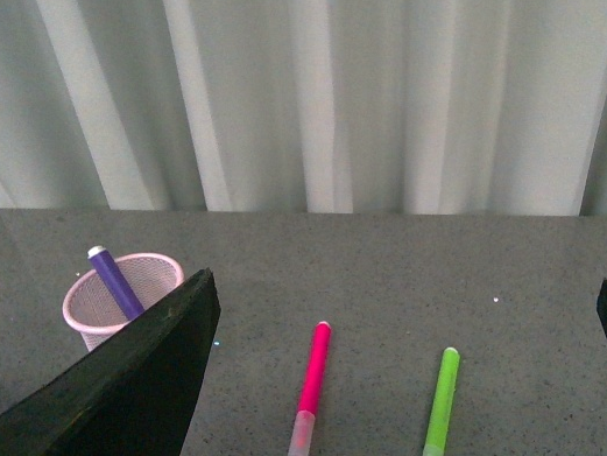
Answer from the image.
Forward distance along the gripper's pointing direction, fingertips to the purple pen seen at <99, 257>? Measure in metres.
0.234 m
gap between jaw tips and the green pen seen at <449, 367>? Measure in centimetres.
34.7 cm
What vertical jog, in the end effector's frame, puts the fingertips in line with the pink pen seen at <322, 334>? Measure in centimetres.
down: 28.0 cm
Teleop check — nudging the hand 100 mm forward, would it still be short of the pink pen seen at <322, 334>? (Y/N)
Y
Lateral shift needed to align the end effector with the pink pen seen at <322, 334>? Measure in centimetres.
left: 4.7 cm
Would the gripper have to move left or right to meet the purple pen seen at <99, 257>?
left
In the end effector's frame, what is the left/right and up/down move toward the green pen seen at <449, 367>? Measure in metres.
right: 0.068 m, down: 0.278 m
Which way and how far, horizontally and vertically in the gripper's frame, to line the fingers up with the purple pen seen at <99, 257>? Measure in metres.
left: 0.235 m, down: 0.184 m
